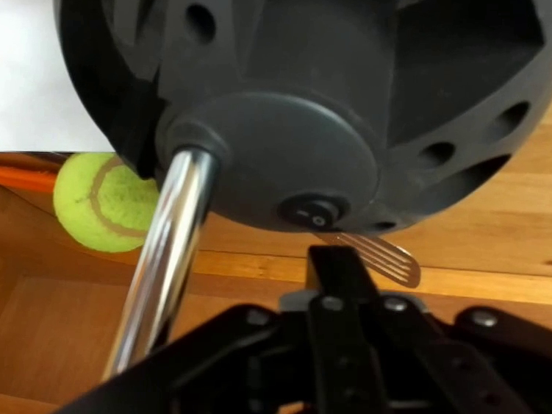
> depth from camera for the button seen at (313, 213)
~156 millimetres
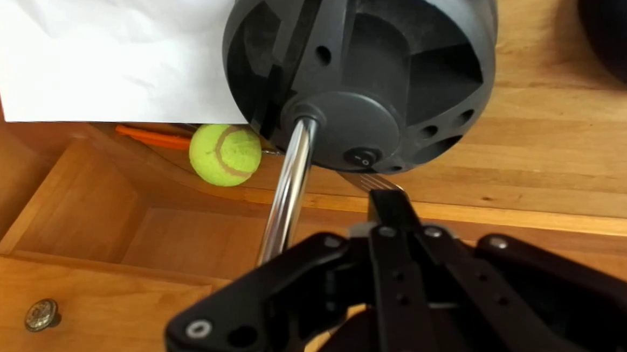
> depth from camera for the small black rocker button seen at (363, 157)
~228 millimetres
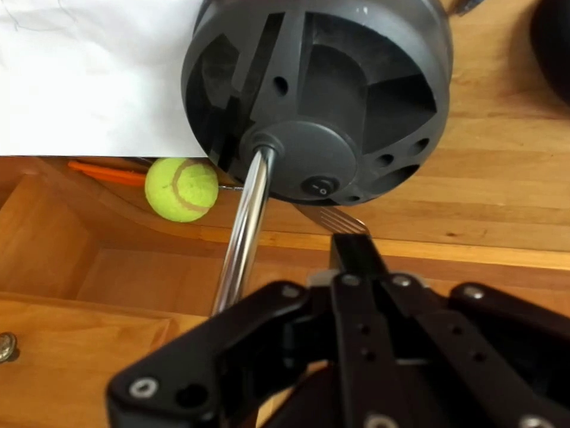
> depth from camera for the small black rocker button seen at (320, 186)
~257 millimetres
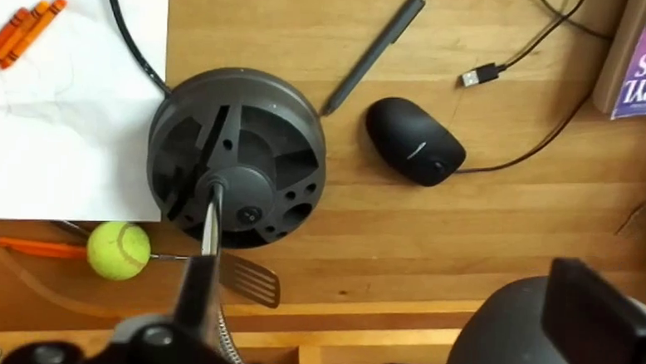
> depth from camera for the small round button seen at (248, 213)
~528 millimetres
